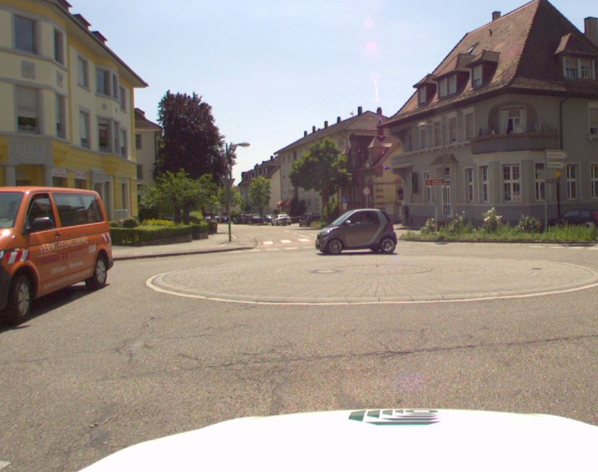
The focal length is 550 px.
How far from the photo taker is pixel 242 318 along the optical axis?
743 cm

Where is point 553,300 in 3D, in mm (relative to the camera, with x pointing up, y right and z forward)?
(-961, 3810, 7676)

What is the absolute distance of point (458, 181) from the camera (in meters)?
34.9

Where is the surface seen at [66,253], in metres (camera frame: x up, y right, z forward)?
(-0.24, -3.67, 9.67)

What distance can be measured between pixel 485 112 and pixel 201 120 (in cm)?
3184

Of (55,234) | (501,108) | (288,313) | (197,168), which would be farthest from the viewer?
(197,168)

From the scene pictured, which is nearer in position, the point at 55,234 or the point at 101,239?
the point at 55,234

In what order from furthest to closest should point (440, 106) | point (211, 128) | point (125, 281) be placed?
point (211, 128) > point (440, 106) > point (125, 281)

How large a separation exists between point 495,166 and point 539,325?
25.7 m

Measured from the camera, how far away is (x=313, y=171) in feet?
178

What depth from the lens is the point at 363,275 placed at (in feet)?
37.8

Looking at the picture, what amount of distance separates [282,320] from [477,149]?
2722 cm

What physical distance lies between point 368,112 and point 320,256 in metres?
63.3

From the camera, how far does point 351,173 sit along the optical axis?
54437 millimetres

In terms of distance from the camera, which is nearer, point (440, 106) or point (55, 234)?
point (55, 234)

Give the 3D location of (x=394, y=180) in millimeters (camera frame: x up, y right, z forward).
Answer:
(5284, 9492, 51584)

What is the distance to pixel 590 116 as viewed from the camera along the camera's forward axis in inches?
1220

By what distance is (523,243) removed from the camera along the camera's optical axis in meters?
21.5

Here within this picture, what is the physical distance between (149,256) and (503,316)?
15539 millimetres

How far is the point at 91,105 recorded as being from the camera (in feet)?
113

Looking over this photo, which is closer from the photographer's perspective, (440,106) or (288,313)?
(288,313)

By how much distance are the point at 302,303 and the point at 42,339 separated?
130 inches

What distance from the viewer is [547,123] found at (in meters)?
30.1
